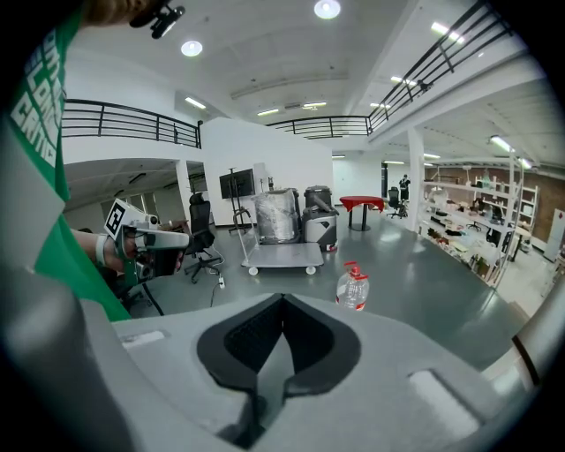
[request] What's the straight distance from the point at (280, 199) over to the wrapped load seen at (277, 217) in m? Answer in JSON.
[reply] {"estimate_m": 0.31}
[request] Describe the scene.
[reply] A wide-angle view shows a spacious white indoor workspace with a smooth grey-green floor, black railings along an upper level and shelves on the right. A cart, an office chair, a red-topped table and clear bottles with red caps stand in the open area. A person in green is at the left, and a gripper with black jaws is in the foreground.
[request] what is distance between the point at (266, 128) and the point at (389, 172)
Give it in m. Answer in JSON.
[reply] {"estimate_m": 7.81}
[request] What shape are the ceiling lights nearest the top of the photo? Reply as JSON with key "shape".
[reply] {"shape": "round"}
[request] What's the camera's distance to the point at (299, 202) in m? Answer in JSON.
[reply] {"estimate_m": 3.47}
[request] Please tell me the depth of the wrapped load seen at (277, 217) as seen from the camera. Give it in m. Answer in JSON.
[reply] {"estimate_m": 2.20}
